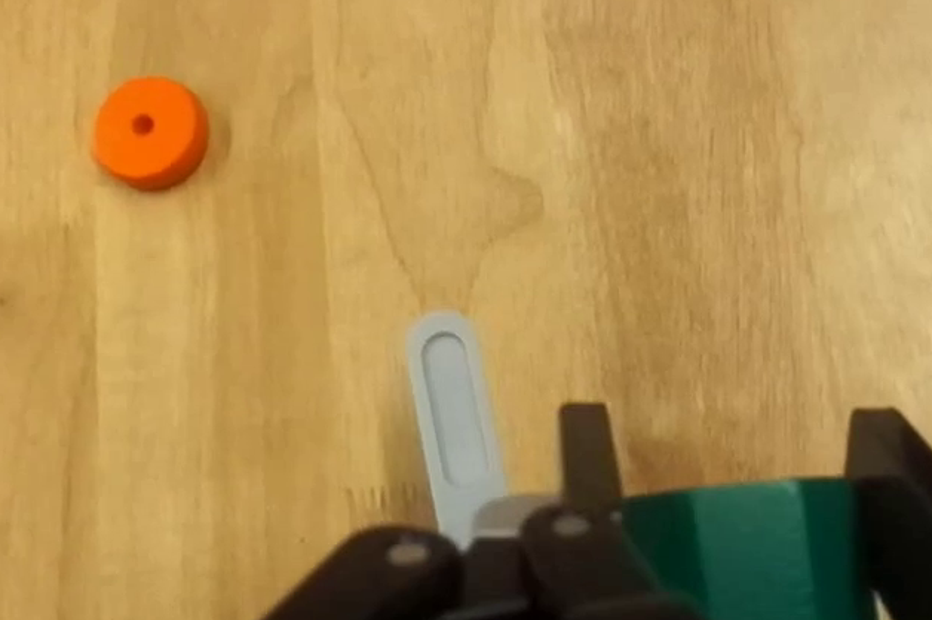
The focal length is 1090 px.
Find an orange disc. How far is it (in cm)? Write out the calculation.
Location: (152, 131)
Edge pixels: (95, 114), (206, 152)
Apparent span = sqrt((206 - 95)^2 + (152 - 114)^2) = 117 px
Actual span ≈ 3.9 cm
Distance from the camera = focal length * actual span / apparent span = 1090 * 3.9 / 117 = 36.3 cm
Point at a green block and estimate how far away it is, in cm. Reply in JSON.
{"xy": [765, 582], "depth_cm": 15.0}
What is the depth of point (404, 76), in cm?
35.5
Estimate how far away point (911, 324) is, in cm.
31.8
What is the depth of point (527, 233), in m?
0.338
